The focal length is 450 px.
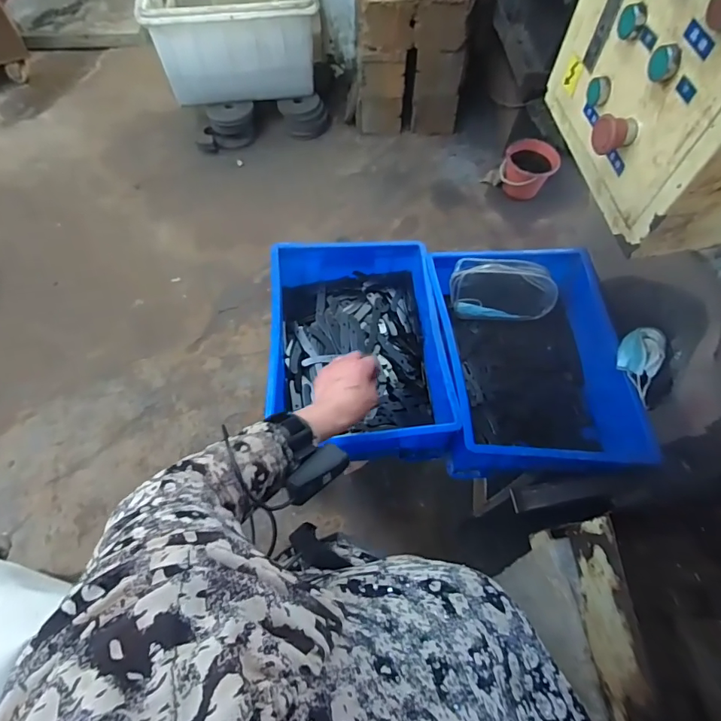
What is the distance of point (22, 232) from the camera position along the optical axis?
1.91m

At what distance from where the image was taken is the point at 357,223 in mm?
1974

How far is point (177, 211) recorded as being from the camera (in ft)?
6.26

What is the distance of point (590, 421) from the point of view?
0.83m

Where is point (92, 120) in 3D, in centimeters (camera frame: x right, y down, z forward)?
(-133.7, -119.8, 222.3)

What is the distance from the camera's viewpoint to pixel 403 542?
54.16 inches

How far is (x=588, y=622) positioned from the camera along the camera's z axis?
0.60 m

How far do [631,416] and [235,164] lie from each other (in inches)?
80.87

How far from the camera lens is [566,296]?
0.90m

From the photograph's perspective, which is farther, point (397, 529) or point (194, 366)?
point (194, 366)

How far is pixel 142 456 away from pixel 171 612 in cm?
146.5

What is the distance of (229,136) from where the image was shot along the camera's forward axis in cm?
217.0

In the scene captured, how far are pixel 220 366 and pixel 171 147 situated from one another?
47.68 inches

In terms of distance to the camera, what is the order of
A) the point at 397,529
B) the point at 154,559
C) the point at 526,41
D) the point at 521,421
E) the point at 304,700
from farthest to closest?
the point at 526,41, the point at 397,529, the point at 521,421, the point at 154,559, the point at 304,700

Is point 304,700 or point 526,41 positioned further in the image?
point 526,41

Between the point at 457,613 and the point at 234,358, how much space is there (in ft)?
4.87

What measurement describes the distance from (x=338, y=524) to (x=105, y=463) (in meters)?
0.78

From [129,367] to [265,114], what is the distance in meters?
1.35

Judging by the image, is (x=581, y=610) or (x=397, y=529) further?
(x=397, y=529)

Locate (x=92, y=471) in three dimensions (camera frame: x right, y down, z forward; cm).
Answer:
(-86.0, 35.6, 142.9)

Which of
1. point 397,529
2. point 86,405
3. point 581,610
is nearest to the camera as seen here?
point 581,610

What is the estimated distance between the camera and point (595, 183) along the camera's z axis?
0.55 meters

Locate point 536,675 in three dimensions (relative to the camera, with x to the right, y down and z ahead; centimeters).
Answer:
(11.1, 19.9, 28.2)
